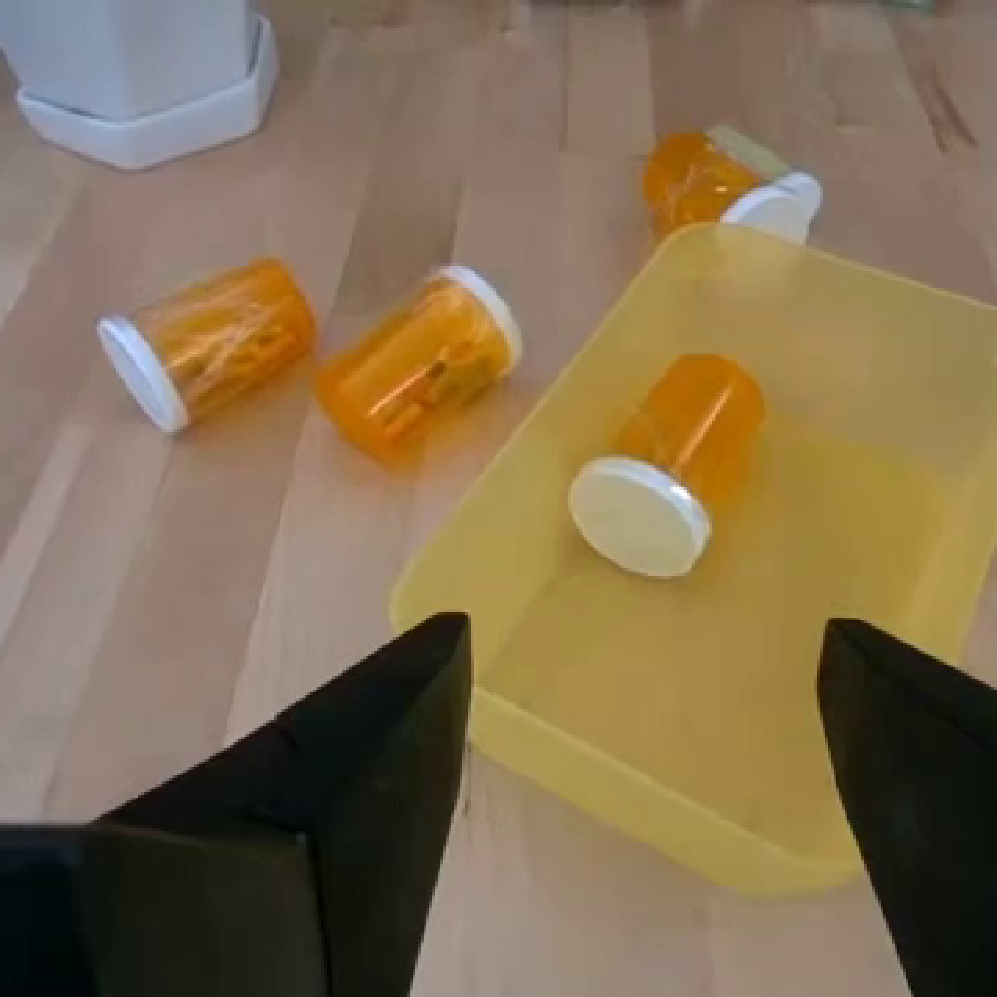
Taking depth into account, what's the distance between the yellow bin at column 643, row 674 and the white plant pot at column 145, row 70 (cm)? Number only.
36.7
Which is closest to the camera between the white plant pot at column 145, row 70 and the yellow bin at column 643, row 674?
yellow bin
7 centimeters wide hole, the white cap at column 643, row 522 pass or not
Yes
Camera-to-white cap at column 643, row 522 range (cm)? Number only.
27.9
